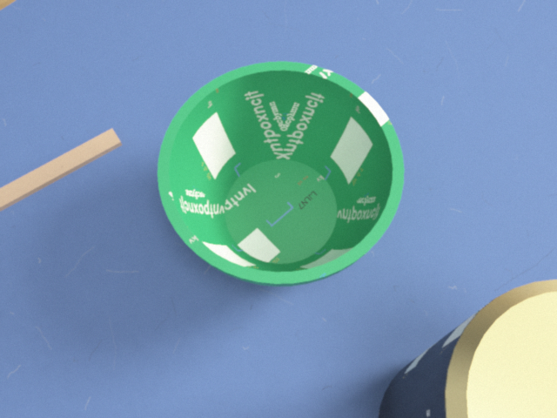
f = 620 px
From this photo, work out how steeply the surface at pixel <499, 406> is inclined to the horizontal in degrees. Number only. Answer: 0
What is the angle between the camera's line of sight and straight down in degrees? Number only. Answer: 22
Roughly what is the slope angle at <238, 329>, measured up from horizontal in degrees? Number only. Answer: 0
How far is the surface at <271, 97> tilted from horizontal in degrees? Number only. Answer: 72
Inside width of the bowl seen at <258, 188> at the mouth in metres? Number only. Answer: 0.09
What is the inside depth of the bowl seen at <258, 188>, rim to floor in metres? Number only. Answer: 0.05
